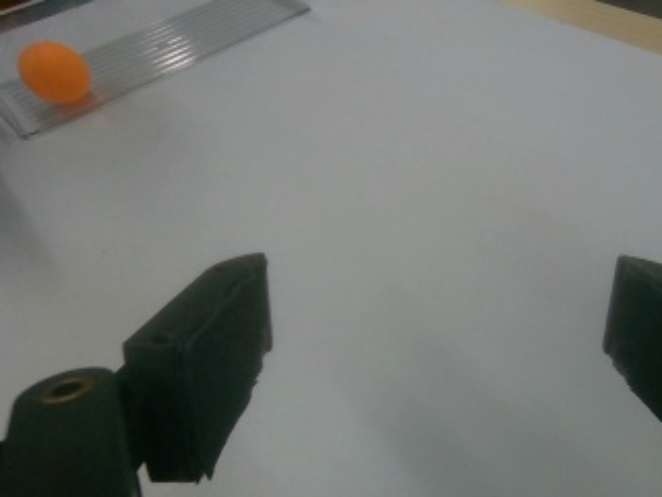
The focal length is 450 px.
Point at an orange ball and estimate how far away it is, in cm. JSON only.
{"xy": [54, 69], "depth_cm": 30.7}
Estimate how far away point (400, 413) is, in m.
0.177
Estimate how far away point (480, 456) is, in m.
0.165
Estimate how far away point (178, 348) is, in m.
0.063
